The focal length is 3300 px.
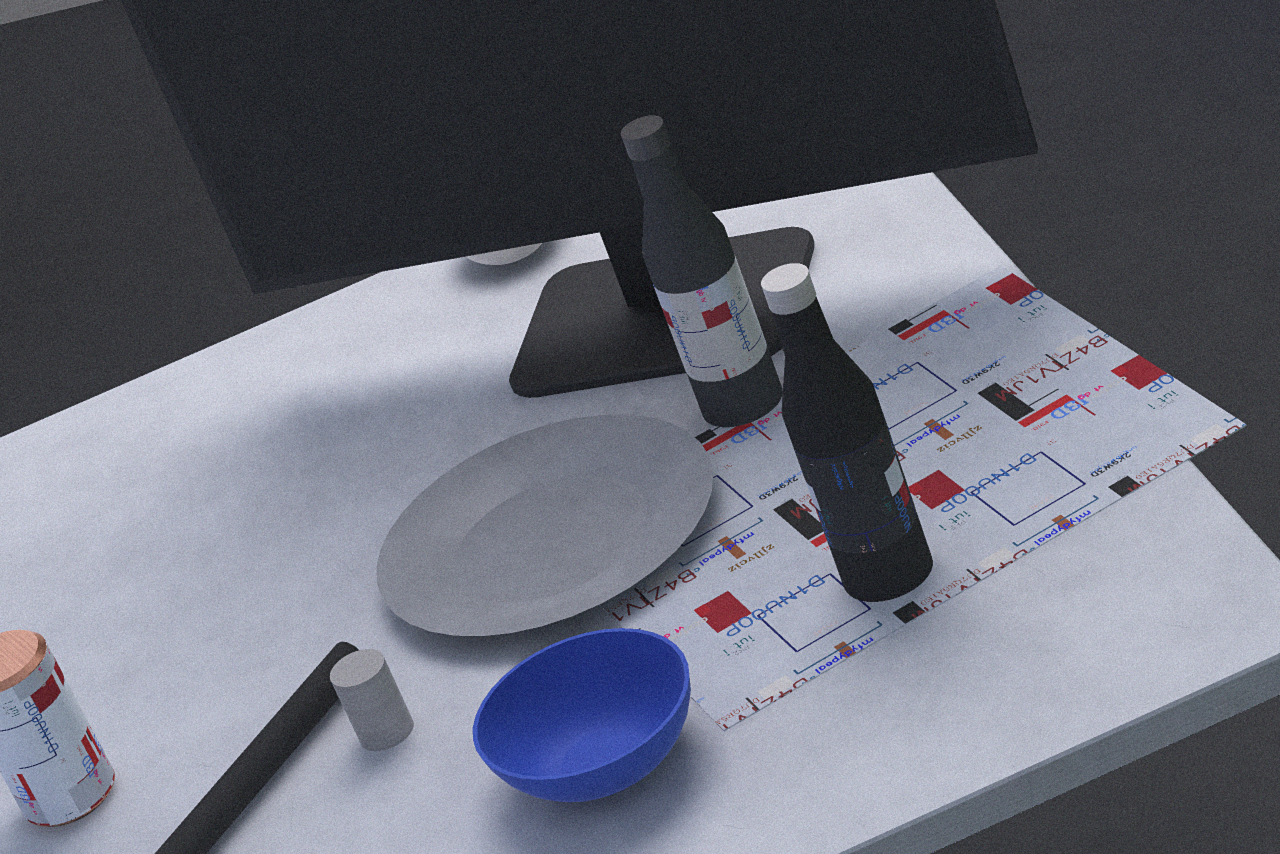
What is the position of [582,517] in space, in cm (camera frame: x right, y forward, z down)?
(-4.0, 228.5, 6.3)

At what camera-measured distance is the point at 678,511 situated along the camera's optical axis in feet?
7.34

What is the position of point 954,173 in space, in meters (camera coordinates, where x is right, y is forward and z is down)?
(0.383, 4.028, -0.309)

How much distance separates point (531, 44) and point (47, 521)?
0.54 meters

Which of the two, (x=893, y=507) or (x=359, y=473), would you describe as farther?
(x=359, y=473)

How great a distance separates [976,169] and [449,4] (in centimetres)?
175.2

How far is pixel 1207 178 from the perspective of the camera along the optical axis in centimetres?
383.1

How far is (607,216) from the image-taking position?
95.87 inches

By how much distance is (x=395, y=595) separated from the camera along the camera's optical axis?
2.25 m

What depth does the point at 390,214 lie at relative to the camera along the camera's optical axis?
8.106 feet

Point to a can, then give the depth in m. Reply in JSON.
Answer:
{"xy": [46, 737], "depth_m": 2.150}

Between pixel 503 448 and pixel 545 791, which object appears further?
pixel 503 448

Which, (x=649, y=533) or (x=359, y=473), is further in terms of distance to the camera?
(x=359, y=473)

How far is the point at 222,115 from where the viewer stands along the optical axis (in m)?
2.45

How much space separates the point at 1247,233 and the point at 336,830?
6.229 ft

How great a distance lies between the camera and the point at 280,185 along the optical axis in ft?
8.12

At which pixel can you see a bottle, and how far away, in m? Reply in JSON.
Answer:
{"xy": [845, 449], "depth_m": 2.038}

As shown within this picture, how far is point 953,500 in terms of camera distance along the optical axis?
216.8 centimetres

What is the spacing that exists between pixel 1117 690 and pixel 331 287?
246.6cm
